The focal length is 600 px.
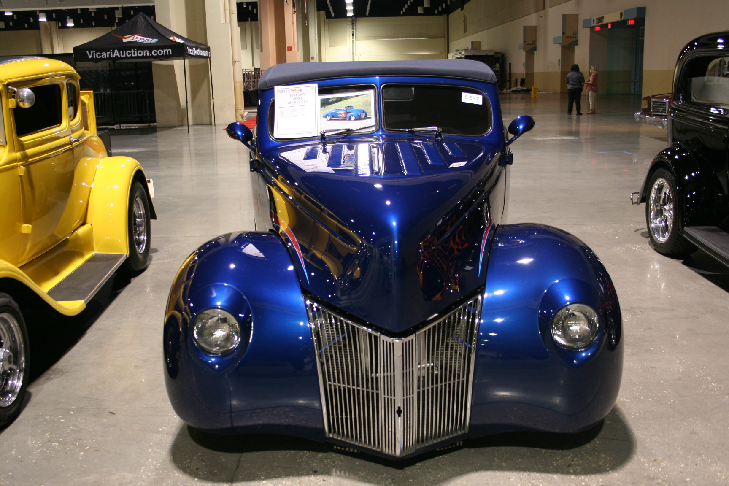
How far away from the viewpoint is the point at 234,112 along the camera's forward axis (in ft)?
60.4

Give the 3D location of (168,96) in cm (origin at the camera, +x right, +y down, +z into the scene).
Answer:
(-576, -430, 1772)

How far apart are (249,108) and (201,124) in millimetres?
7566

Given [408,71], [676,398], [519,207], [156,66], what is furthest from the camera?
[156,66]

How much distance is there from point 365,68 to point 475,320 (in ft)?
5.63

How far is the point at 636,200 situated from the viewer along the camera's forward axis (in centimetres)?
547

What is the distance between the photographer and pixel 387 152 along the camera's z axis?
9.31ft

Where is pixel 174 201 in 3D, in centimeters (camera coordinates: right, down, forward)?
(-235, -52, 745)

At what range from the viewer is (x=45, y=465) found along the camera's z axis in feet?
7.79

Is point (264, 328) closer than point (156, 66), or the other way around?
point (264, 328)

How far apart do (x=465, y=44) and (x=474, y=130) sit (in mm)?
48878

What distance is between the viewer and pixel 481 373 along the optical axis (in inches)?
84.7

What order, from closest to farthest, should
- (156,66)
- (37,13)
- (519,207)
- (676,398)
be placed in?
1. (676,398)
2. (519,207)
3. (156,66)
4. (37,13)

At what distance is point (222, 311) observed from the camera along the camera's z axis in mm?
2146

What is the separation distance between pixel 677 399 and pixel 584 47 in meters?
27.2

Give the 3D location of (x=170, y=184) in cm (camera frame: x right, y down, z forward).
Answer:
(-276, -83, 857)

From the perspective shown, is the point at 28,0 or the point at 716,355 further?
the point at 28,0

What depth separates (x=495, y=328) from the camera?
2.17m

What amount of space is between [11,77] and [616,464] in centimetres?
357

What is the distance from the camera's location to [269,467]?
2.34 metres

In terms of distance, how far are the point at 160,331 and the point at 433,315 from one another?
2.19 metres

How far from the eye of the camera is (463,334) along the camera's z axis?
218 centimetres

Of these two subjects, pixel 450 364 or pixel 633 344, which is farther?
pixel 633 344
